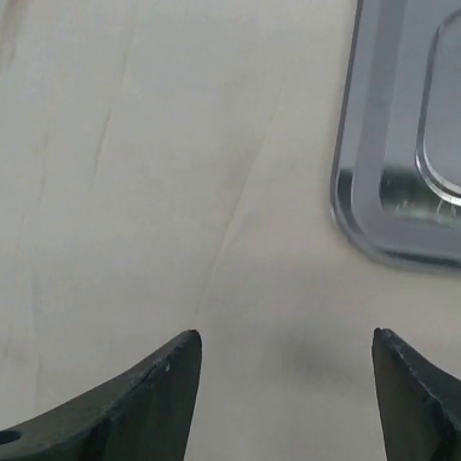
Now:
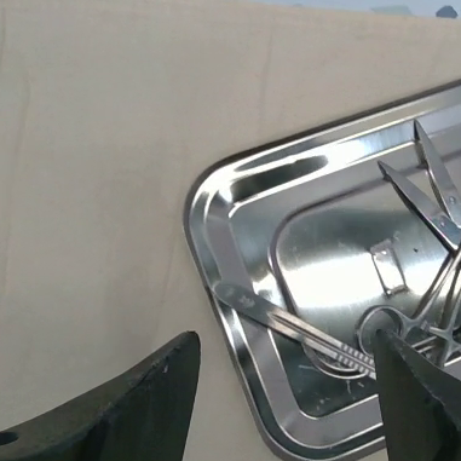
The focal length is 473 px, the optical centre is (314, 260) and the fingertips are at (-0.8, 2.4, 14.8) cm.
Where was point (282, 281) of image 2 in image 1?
[429, 77]
